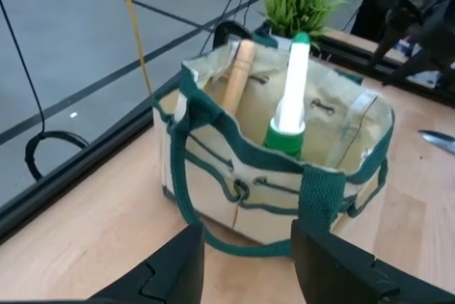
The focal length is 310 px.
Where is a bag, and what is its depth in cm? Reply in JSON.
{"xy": [255, 188], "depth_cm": 21.9}
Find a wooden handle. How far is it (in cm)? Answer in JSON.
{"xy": [247, 49], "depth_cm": 29.9}
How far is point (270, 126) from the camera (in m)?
0.25
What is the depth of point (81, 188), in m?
0.33
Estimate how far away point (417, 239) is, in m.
0.34
